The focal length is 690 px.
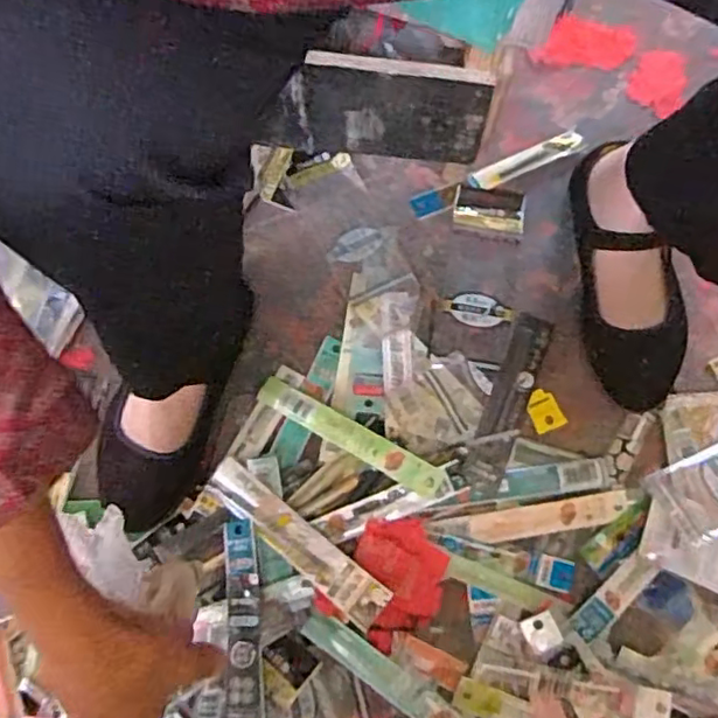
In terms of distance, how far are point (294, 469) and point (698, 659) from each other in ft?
1.189

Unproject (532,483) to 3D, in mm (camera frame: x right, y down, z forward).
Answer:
(148, 107, 585)

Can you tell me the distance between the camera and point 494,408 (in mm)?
593

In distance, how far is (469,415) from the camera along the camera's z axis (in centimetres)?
59.3

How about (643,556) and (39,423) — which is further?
(643,556)

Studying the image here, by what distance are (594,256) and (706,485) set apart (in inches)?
8.42

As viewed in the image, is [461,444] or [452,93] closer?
[452,93]

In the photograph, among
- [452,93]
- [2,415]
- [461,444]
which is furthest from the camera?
[461,444]

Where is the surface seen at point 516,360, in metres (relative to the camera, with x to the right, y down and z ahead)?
(0.139, 0.001, 0.611)

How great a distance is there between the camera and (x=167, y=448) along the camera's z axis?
0.546 metres

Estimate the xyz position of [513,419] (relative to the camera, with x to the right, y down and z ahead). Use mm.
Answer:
(132, 52, 590)

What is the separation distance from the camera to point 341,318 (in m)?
0.626

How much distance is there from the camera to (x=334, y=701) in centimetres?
53.6

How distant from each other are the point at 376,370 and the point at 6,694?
39.3 centimetres

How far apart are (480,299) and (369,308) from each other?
10.1 cm

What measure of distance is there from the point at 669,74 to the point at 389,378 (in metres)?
0.405

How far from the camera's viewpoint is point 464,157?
59.8 cm

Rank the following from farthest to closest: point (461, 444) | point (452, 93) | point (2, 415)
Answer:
point (461, 444) → point (452, 93) → point (2, 415)

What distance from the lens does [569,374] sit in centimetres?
61.0

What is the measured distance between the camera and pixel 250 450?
594mm

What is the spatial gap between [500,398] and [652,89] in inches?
13.48

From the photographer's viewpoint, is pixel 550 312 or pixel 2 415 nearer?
pixel 2 415

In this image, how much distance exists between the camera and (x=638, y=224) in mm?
534
